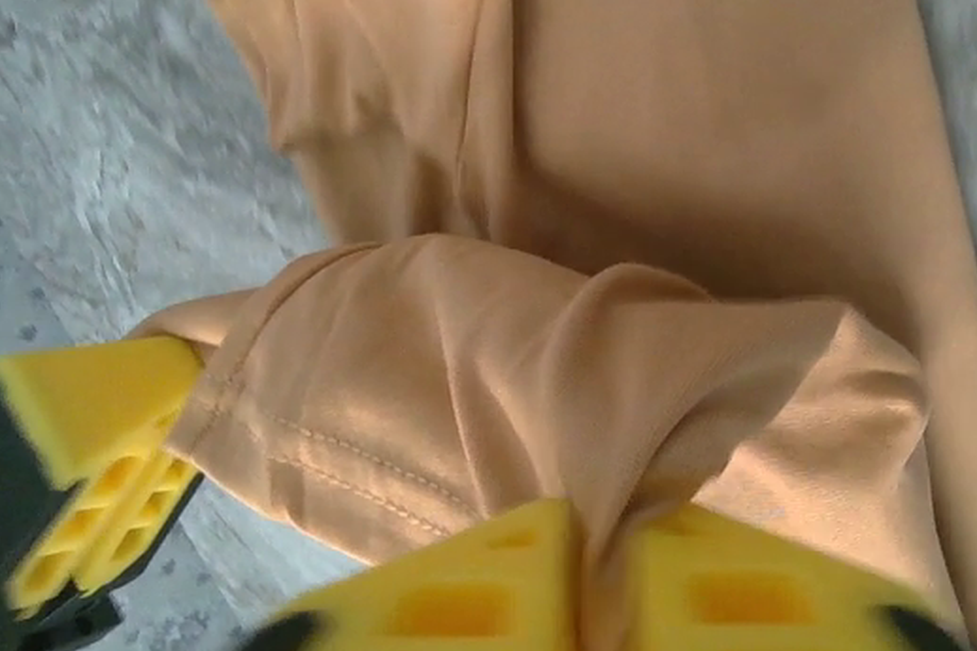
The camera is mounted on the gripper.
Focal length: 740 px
wrist-cam TCP alignment to the fabric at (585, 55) (millimeters):
2 left; 42 up
gripper approach distance the fabric (millimeters):
90
